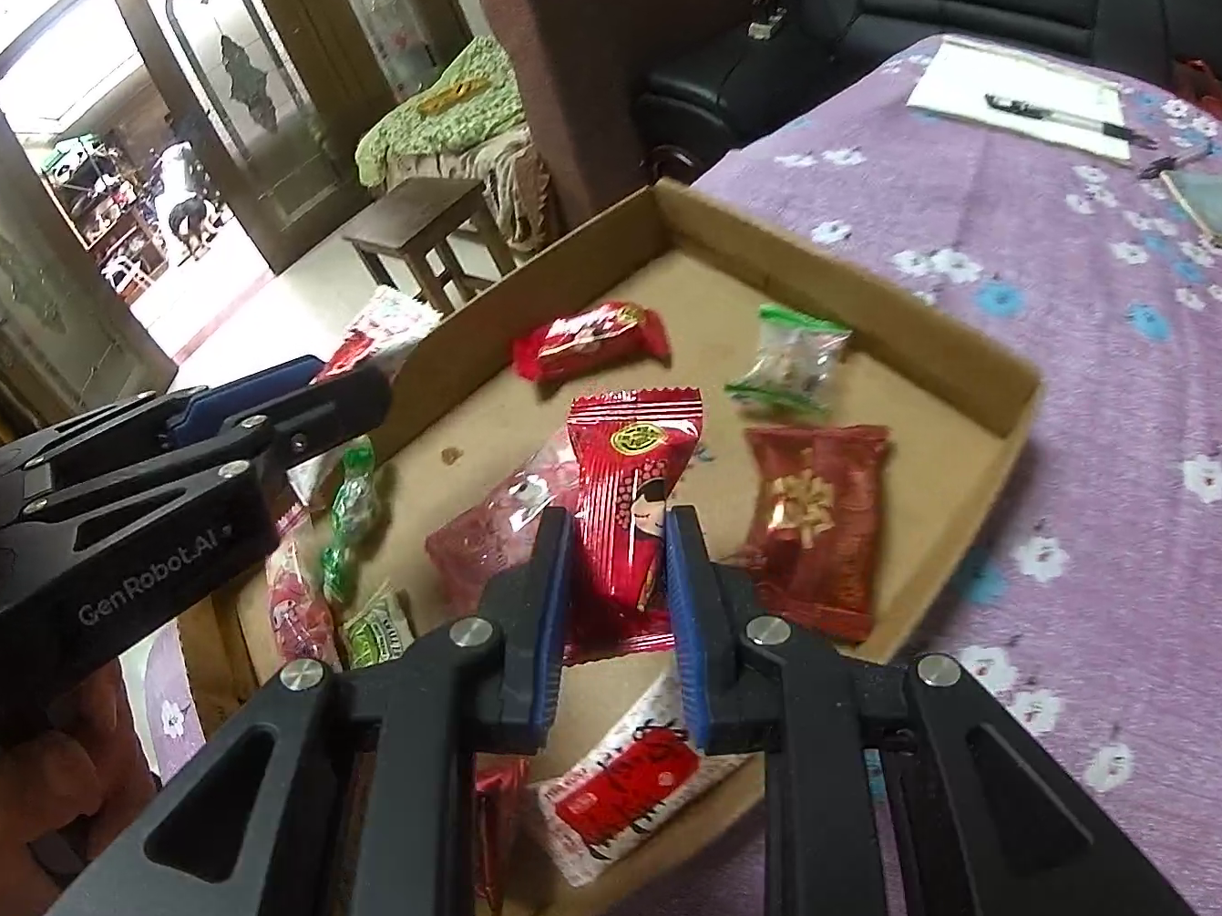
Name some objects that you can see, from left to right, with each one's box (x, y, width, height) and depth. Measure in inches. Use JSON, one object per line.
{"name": "white and red snack packet", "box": [288, 286, 153, 220], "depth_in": 6.5}
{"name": "green candy wrapper", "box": [331, 437, 49, 112], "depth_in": 8.2}
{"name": "wooden stool", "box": [342, 177, 173, 137], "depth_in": 46.0}
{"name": "green candy wrapper", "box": [343, 586, 71, 84], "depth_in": 6.6}
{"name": "green patterned cloth", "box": [355, 36, 169, 151], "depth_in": 74.9}
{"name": "white and red snack packet", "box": [526, 663, 222, 224], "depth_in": 5.0}
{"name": "green candy wrapper", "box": [725, 304, 125, 113], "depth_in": 8.0}
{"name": "white paper", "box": [908, 39, 223, 127], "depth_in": 14.1}

